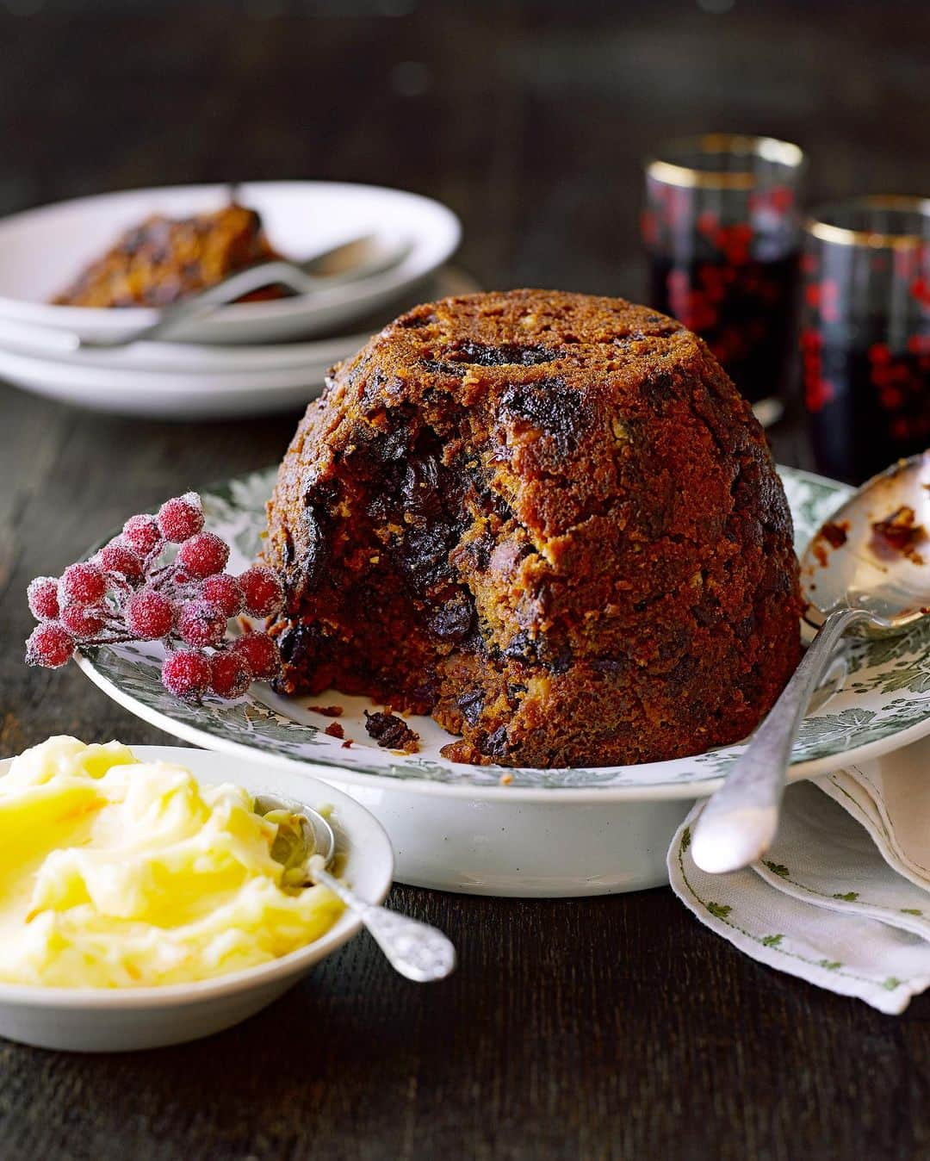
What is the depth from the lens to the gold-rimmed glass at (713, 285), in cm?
89.4
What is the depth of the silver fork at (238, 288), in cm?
89.7
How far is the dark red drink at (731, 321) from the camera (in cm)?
89.2
